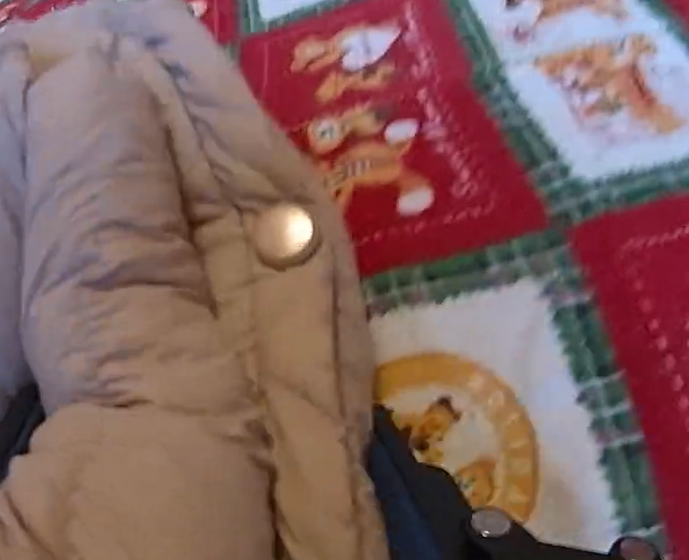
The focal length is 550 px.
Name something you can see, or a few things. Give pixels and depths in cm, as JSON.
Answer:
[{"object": "metal snap button", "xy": [284, 227], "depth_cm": 11.4}]

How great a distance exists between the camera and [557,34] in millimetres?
171

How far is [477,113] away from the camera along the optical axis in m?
0.160

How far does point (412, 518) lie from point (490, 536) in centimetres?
1.3

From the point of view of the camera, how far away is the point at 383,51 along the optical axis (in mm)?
191

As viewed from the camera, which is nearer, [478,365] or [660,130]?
[478,365]

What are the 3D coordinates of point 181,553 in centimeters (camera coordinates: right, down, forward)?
(-2.0, 3.7, 6.5)

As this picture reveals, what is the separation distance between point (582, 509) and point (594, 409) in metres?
0.021

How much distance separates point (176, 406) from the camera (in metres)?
0.082

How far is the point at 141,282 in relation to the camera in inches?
3.70

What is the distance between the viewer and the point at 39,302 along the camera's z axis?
0.090m

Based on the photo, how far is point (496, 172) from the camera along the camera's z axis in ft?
0.479

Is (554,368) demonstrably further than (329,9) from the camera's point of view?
No

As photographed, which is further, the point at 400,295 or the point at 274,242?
the point at 400,295

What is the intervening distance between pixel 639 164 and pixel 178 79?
12.8cm

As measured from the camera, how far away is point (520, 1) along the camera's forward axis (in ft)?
0.613

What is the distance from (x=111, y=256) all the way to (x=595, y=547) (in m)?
0.108

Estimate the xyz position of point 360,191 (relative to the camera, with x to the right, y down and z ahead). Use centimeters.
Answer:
(0.5, -2.5, 15.5)
